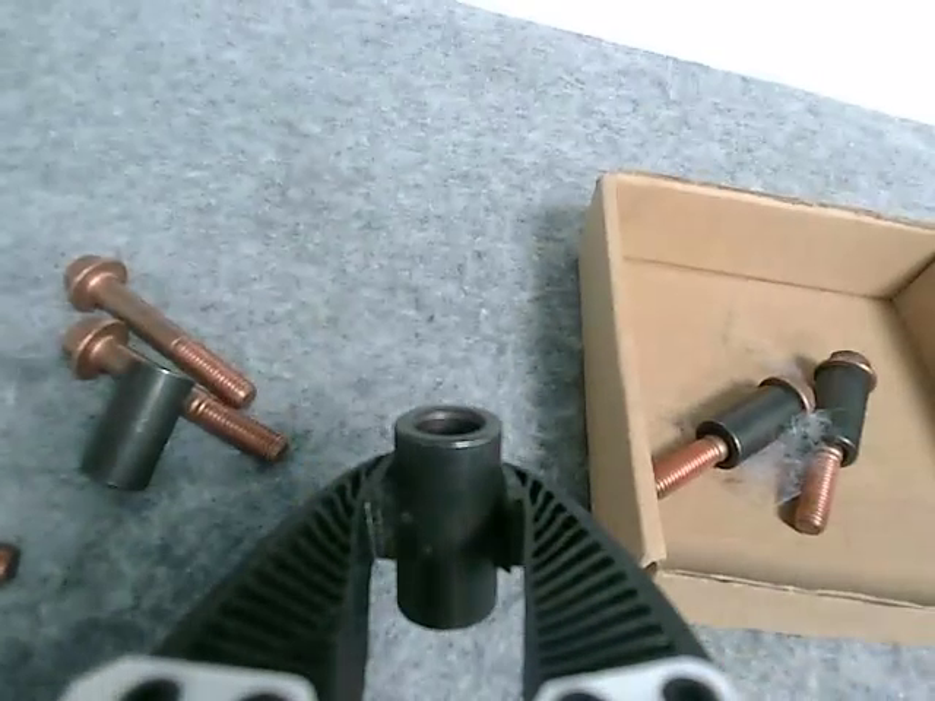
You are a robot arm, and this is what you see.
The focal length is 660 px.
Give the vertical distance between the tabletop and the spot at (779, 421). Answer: 16 millimeters.
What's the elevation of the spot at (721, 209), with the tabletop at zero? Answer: 33 millimeters.
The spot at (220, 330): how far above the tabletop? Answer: 0 millimeters.
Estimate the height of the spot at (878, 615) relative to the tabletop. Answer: 24 millimeters.
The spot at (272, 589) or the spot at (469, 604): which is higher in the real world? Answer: The spot at (272, 589).
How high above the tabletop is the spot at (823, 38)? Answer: 30 millimeters.
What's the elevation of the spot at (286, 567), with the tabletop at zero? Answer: 89 millimeters.
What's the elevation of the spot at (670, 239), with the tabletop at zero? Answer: 15 millimeters.
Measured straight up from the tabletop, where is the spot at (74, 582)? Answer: 0 millimeters.
